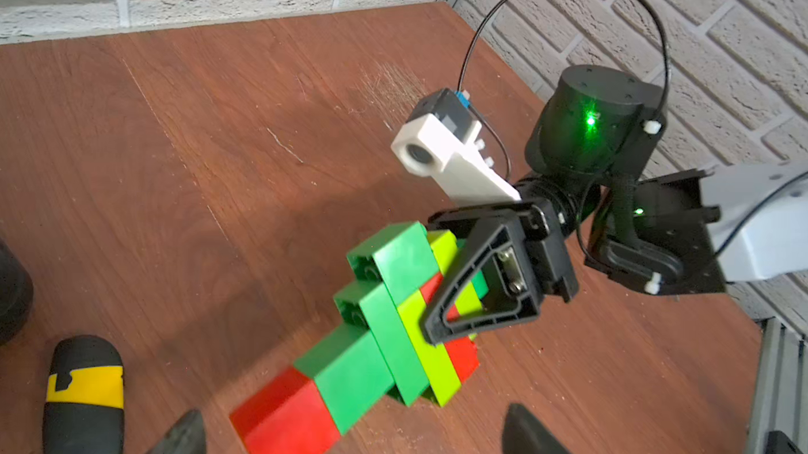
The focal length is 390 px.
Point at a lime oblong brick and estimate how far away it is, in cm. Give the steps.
Position in the image: (433, 356)
Edge pixels: (408, 298), (450, 397)
Span in the image = √((450 - 408)² + (397 - 298)²) = 108 px
Physical span ≈ 6.4 cm
Depth = focal length · physical span / span in the image = 390 · 6.4 / 108 = 23.1 cm
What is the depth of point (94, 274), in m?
0.274
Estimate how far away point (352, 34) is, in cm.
56.3
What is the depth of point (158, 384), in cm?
25.4
